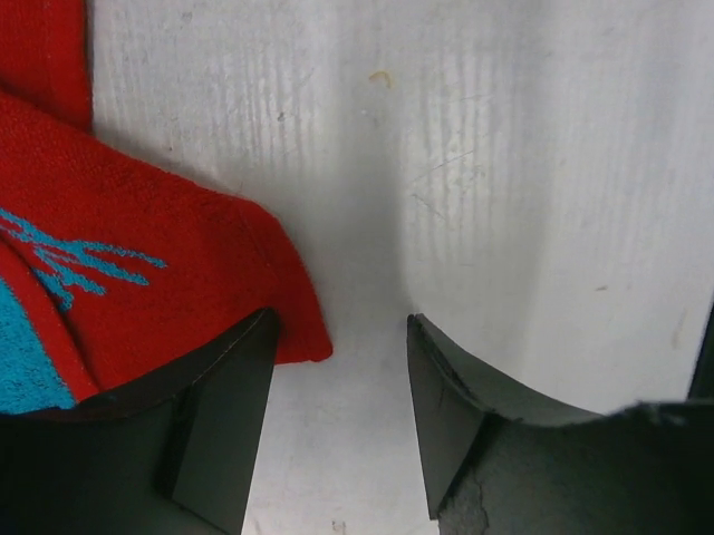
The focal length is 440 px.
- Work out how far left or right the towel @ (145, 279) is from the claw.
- left 6.2 cm
